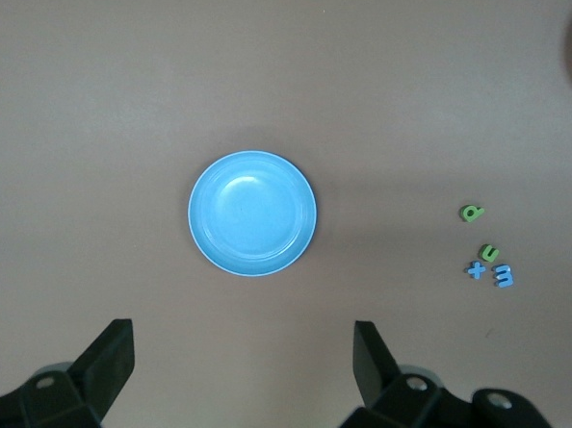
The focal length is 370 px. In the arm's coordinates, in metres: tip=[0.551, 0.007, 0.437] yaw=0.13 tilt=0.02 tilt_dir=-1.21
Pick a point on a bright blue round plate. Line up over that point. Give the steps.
Bright blue round plate: pixel (251, 202)
Where the gripper would land: (259, 209)
Error right in the picture ≈ -0.013 m
Error up in the picture ≈ 0.012 m
Picture right, in the arm's axes = (cos(yaw), sin(yaw)) = (cos(0.13), sin(0.13)) = (0.992, 0.130)
Picture up, in the arm's axes = (-sin(yaw), cos(yaw)) = (-0.130, 0.992)
Move = error right × picture right + error up × picture up = -0.013 × (0.992, 0.130) + 0.012 × (-0.130, 0.992) = (-0.014, 0.010) m
Target = tip + move = (0.551, 0.007) + (-0.014, 0.010) = (0.537, 0.017) m
Length of the move = √((-0.014)² + 0.010²) = 0.017 m
Lined up already (within 0.02 m)? 0.017 < 0.02, so yes
